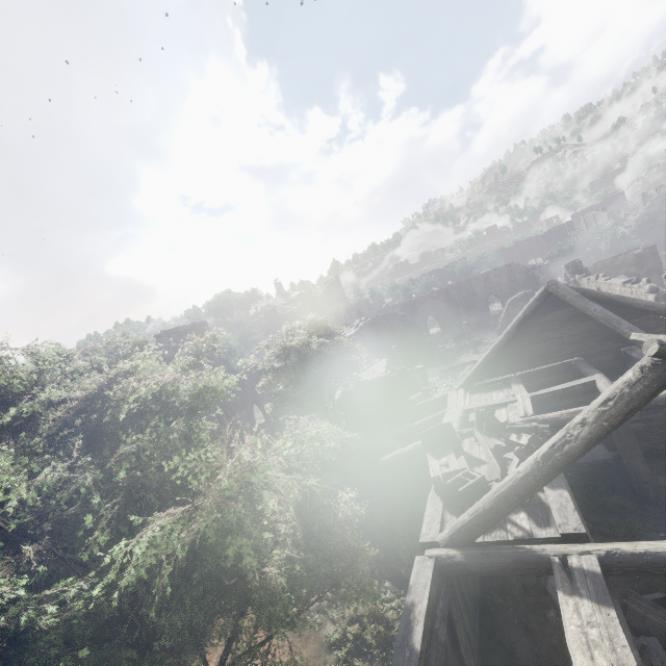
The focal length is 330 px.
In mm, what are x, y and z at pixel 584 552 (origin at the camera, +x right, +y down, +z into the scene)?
(3894, 3394, 5160)

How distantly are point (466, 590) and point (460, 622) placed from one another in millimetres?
1689

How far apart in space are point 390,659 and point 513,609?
10.6 ft

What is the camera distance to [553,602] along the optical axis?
26.8 ft

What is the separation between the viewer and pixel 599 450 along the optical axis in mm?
11984

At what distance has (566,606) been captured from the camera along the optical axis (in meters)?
4.54

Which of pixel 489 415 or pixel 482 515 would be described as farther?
pixel 489 415

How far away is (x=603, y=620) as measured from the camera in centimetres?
420

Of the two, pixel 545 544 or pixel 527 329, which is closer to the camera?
pixel 545 544

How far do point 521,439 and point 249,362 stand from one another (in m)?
16.3

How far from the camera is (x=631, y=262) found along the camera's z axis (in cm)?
3794

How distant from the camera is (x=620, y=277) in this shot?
6322cm

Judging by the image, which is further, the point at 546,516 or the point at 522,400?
the point at 522,400

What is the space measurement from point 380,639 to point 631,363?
1187cm

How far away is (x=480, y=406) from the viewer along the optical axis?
12016 mm

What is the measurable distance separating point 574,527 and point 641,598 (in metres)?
4.31

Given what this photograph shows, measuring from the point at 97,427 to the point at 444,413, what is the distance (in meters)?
11.0

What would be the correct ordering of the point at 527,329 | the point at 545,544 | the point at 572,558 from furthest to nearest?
the point at 527,329 → the point at 545,544 → the point at 572,558

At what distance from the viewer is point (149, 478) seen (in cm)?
418

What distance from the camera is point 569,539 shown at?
561cm

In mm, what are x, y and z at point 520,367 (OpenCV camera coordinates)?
(7716, 1432, 13680)

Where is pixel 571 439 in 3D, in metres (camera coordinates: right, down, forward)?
(3.62, 1.62, 5.05)

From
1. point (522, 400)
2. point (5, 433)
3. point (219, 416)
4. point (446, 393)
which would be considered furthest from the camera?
point (219, 416)
